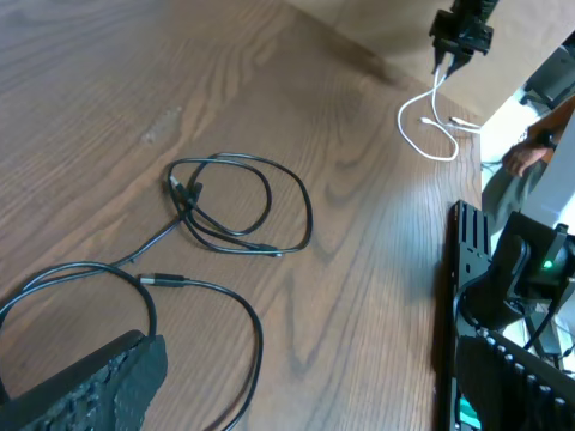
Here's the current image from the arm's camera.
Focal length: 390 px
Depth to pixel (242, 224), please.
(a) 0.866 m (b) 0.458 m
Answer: b
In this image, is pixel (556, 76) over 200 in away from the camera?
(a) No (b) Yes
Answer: a
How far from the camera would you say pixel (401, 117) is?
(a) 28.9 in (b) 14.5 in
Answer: a
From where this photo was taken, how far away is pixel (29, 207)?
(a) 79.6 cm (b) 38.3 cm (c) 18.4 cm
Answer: b
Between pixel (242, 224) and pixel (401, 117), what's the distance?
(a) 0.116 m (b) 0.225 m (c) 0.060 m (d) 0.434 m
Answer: d
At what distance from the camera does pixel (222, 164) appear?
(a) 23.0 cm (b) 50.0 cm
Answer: b
